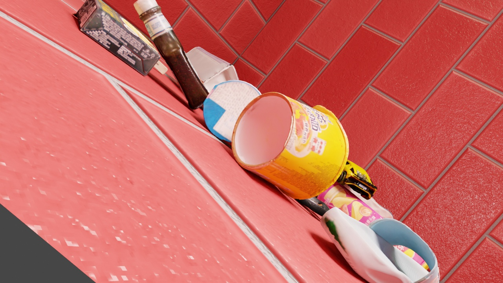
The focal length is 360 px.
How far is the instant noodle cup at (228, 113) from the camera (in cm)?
60.8
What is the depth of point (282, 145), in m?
0.449
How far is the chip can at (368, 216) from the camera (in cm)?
64.8
